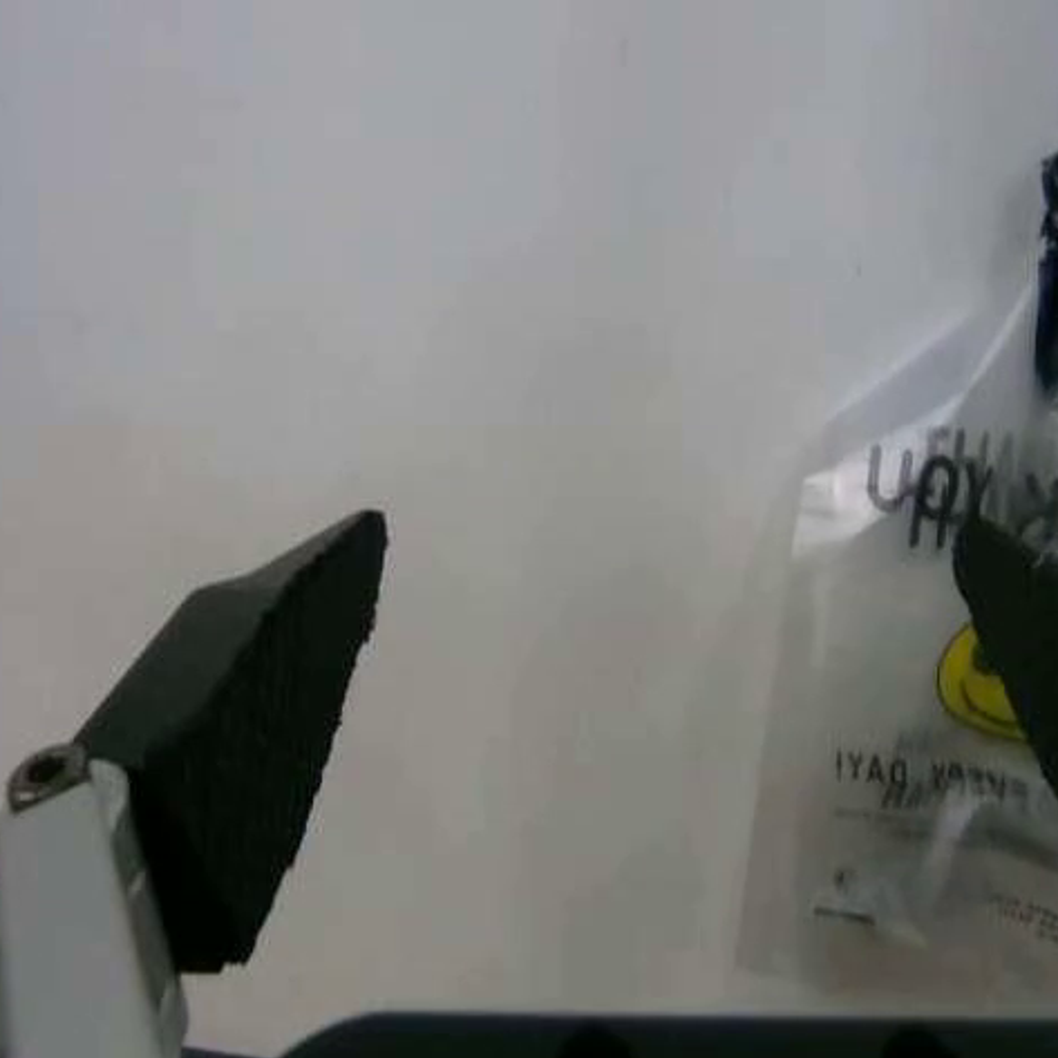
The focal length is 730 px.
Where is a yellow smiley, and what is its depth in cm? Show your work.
Position in the image: (971, 690)
Endpoints: (947, 646), (994, 735)
Apparent size = sqrt((994 - 947)**2 + (735 - 646)**2) = 101 px
Actual size ~ 6.1 cm
Distance = focal length * actual size / apparent size = 730 * 6.1 / 101 = 44.1 cm
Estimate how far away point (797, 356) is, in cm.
46.5
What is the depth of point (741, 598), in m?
0.49
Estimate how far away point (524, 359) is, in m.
0.47
